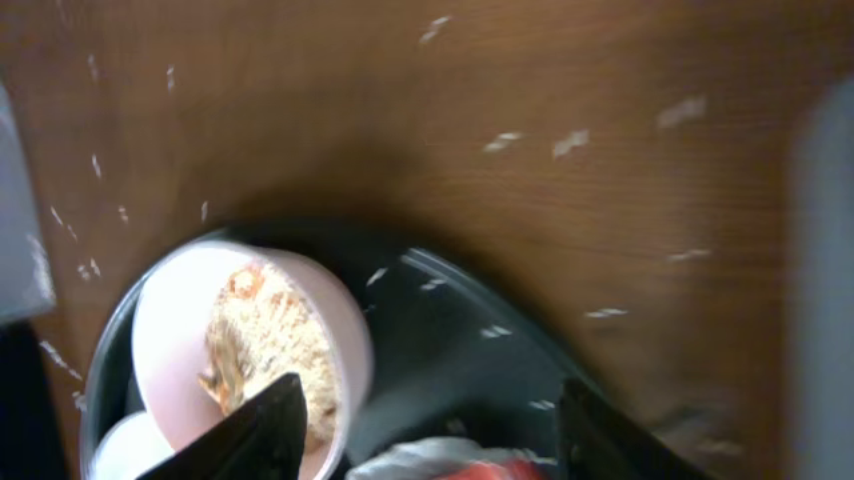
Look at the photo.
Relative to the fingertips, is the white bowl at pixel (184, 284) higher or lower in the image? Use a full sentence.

In the image, the white bowl at pixel (184, 284) appears higher than the fingertips.

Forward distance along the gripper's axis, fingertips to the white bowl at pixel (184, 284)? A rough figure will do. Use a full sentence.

In the gripper's forward direction, the gap from the tips to the white bowl at pixel (184, 284) measures 4 in.

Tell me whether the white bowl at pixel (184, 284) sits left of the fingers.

yep

